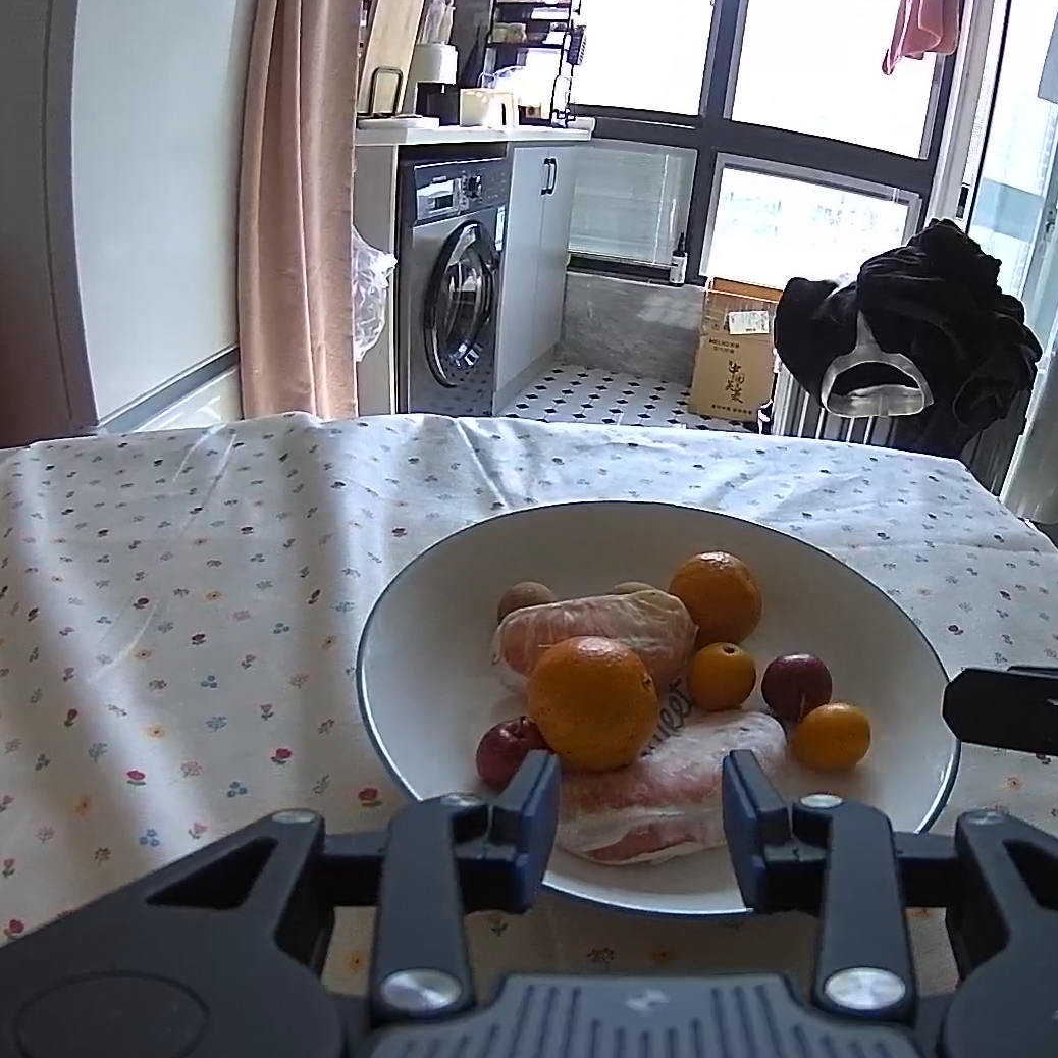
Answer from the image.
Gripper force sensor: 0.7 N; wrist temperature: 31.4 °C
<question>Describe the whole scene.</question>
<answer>A black gripper is held over a table covered with a white floral cloth, where a large white plate holds assorted fruit and pale pink wrapped or peeled pieces. Behind the table are a pinkish curtain, a front-loading washing machine under a counter, and a cardboard box on a patterned tile floor. Bright light comes in through large dark-framed windows, and dark fabric is draped over something on the right.</answer>
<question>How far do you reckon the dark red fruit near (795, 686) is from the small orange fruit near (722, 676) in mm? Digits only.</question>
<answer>29</answer>
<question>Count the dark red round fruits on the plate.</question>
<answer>There are two dark red round fruits on the plate.</answer>
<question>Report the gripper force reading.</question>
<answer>0.7 N</answer>
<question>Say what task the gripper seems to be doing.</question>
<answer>It seems to be picking up or placing food items on the plate.</answer>
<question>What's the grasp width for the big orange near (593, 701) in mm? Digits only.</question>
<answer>42</answer>
